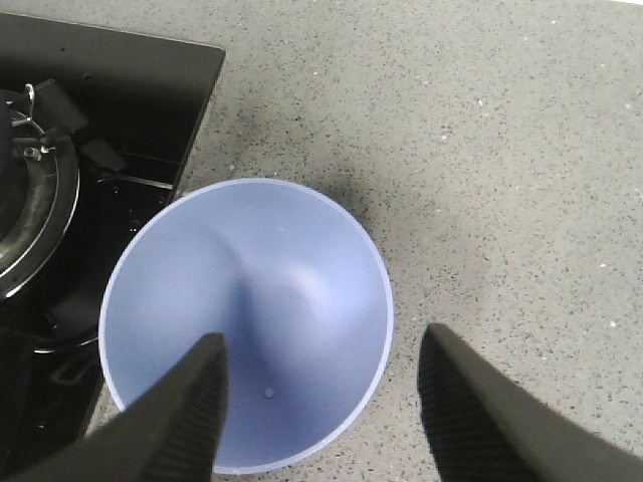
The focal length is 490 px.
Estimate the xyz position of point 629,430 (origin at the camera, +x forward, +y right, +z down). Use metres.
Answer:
(0.285, 0.175, 0.115)

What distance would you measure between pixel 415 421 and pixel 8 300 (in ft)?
0.89

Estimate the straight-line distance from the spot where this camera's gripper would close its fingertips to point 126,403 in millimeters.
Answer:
161

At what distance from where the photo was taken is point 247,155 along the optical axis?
1.194ft

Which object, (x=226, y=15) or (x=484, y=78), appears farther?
(x=226, y=15)

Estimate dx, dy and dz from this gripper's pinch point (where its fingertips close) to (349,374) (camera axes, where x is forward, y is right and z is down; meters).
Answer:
(0.150, 0.012, 0.046)

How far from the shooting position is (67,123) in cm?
34.6

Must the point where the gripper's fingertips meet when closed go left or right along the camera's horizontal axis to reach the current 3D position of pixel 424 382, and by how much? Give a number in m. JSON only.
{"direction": "right", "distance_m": 0.022}

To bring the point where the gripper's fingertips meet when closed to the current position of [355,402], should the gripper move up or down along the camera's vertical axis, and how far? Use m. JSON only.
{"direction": "down", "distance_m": 0.053}

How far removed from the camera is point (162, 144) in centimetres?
36.8

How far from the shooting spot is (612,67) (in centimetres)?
37.4

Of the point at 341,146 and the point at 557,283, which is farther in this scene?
the point at 341,146

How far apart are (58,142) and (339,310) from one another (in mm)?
237

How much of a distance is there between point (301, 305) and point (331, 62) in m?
0.20

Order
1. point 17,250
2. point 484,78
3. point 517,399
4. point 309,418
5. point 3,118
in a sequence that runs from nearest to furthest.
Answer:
point 517,399, point 309,418, point 3,118, point 17,250, point 484,78

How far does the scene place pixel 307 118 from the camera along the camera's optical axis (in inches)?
14.66

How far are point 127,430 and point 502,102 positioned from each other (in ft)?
1.17

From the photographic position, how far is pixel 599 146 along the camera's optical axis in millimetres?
351

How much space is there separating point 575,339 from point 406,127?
18.2 centimetres

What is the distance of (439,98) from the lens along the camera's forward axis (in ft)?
1.22

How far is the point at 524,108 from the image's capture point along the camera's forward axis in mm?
365

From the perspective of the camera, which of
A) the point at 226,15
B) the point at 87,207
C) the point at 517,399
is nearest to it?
the point at 517,399

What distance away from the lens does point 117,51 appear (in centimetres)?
40.1

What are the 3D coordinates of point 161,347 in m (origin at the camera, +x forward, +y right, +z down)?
(0.281, -0.093, 0.067)

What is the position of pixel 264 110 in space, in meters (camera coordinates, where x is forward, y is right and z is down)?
(0.377, -0.046, -0.092)

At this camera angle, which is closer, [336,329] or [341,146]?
[336,329]

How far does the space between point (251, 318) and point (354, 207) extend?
0.10 metres
